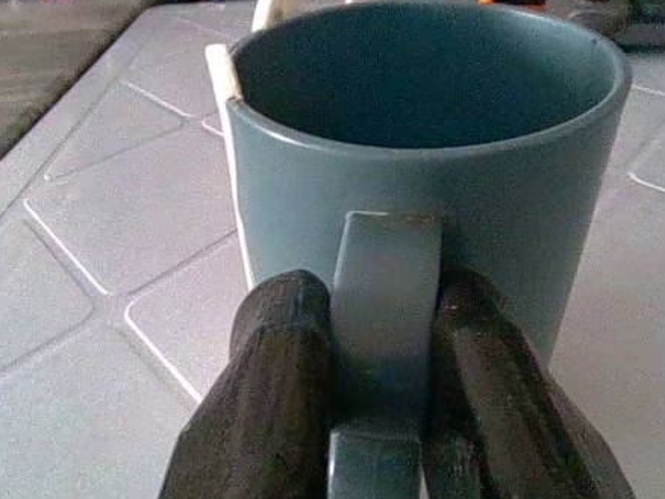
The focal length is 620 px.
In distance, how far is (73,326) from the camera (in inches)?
8.04

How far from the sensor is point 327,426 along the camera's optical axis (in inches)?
2.58

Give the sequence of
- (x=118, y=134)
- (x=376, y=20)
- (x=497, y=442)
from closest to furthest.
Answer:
1. (x=497, y=442)
2. (x=376, y=20)
3. (x=118, y=134)

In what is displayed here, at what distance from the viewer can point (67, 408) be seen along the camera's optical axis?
0.571 feet

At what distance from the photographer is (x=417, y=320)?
0.08 m

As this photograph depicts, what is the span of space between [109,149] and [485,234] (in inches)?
10.72

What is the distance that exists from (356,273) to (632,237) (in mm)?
187

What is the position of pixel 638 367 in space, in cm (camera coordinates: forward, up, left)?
(18.0, -3.5, -8.9)

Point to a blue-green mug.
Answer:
(427,137)

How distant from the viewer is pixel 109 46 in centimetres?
50.2

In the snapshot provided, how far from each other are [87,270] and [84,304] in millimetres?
21

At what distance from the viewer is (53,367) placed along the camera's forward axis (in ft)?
0.62

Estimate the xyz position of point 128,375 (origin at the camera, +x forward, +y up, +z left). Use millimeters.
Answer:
(184, -38, 62)

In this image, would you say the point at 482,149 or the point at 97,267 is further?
the point at 97,267

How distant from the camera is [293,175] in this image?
0.322 feet

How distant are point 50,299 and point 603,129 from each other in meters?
0.19

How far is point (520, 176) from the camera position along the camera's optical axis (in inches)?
3.67

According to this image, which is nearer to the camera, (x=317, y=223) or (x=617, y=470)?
(x=617, y=470)
